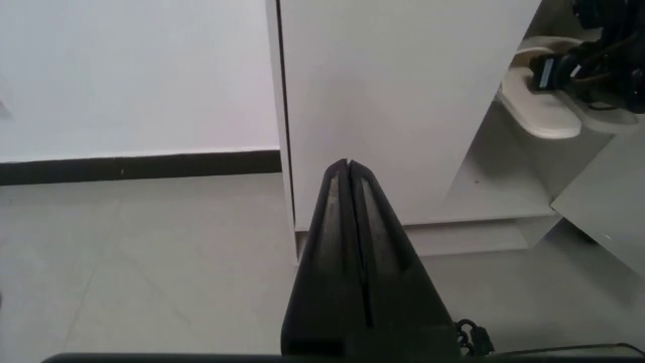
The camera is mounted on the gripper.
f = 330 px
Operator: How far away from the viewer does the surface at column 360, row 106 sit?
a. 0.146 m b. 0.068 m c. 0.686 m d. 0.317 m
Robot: d
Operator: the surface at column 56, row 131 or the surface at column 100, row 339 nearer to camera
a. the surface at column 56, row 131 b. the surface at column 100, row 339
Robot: b
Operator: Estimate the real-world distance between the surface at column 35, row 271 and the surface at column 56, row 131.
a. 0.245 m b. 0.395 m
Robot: a
